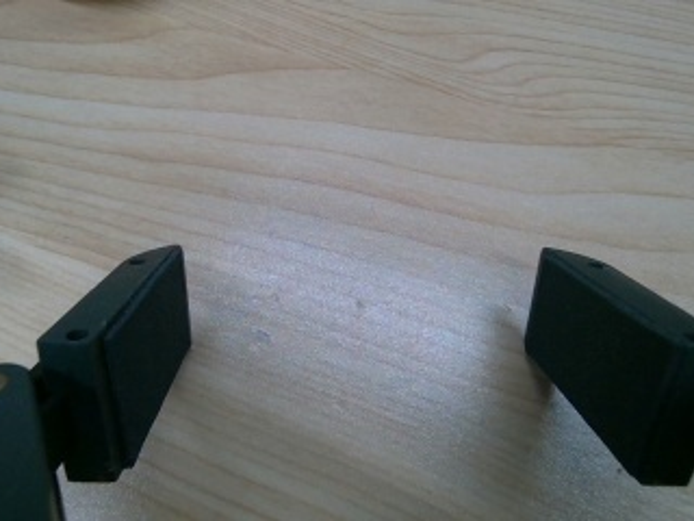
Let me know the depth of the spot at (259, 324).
10.2 cm
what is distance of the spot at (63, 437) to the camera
5.7 cm
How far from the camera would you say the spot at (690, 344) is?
6.3 cm
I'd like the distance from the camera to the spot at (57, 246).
10.8 cm
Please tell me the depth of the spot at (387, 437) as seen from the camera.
9.2 cm
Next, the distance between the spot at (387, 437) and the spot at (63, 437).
5.7 cm
